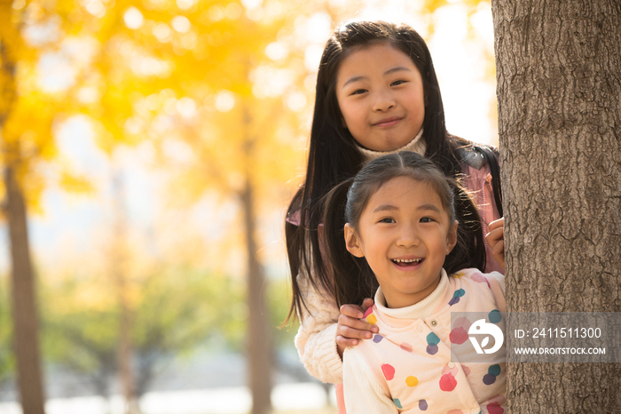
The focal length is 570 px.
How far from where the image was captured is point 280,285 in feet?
62.5

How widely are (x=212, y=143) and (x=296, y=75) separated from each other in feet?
5.36

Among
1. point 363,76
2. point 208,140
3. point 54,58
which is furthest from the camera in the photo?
point 208,140

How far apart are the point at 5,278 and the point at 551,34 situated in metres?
23.6

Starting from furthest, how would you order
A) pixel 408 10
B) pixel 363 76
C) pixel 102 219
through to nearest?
pixel 102 219 → pixel 408 10 → pixel 363 76

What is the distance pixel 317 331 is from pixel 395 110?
89cm

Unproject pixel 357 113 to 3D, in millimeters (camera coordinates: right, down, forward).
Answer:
(176, -353, 2164)

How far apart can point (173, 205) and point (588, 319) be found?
8161 millimetres

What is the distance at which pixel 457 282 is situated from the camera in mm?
1756

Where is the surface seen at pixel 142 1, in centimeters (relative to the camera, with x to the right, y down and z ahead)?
(-134, -164, 457)

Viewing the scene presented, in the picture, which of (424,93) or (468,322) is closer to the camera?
(468,322)

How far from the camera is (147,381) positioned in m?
21.4

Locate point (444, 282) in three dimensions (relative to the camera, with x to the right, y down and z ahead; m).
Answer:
(0.40, 0.23, 1.72)

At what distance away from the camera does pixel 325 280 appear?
2234 millimetres

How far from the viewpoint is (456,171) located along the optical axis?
83.5 inches

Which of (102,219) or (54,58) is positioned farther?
(102,219)

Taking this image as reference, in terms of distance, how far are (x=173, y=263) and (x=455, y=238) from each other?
750 inches

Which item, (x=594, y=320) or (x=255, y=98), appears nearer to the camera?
(x=594, y=320)

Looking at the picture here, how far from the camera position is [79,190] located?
588 centimetres

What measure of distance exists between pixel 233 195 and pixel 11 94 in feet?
11.4

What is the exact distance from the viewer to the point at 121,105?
495 cm

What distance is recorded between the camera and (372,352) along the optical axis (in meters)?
1.76

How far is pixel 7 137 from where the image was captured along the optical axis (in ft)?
17.0
